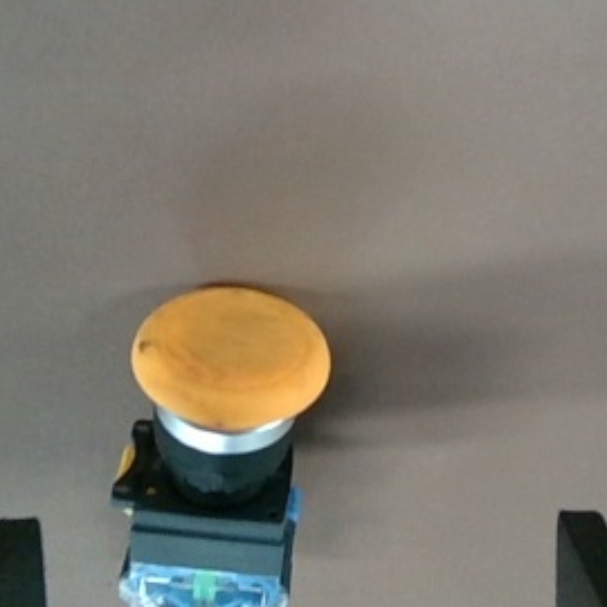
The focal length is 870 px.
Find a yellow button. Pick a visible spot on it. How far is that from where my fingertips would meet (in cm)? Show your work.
Where the fingertips would meet: at (305, 534), depth ~ 16.4 cm
Yellow button: at (230, 358), depth ~ 16.9 cm
Ahead = object depth - fingertip depth = 16.9 - 16.4 = 0.5 cm
Right of the fingertips ~ -1.5 cm
Down from the fingertips ~ -3.3 cm
Straight-line distance = sqrt(ahead**2 + right**2 + down**2) = sqrt(0.5**2 + (-1.5)**2 + (-3.3)**2) = 3.7 cm
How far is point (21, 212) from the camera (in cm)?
17.9
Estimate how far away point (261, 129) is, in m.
0.172
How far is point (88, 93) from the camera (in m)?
0.168
